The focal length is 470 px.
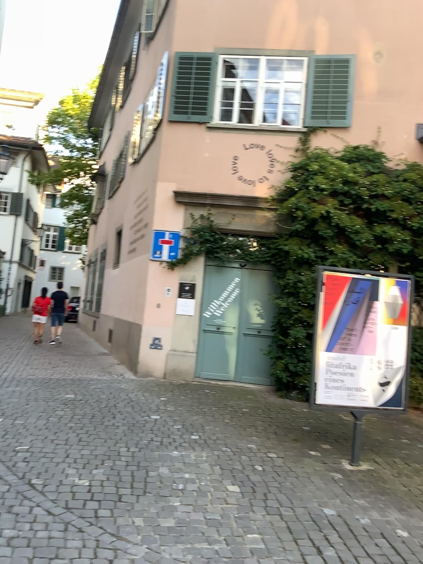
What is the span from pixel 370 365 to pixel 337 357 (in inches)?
13.6

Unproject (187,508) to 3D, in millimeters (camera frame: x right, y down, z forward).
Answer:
(-164, 1632, 3285)

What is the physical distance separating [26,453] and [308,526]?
2.35 metres

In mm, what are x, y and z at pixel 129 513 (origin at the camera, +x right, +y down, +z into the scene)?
(-539, 1587, 3135)

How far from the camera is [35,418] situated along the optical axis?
192 inches

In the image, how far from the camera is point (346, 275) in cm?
476

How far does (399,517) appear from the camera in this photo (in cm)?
350

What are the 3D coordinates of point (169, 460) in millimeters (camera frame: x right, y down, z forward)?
(-364, 1635, 4156)

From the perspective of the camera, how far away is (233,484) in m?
3.78

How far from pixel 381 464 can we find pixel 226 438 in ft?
5.04

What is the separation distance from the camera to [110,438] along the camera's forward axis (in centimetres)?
455

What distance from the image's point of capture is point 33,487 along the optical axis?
3379mm

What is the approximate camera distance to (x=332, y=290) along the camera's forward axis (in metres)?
4.72

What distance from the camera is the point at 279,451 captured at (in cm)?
470

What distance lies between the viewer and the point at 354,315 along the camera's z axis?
473cm
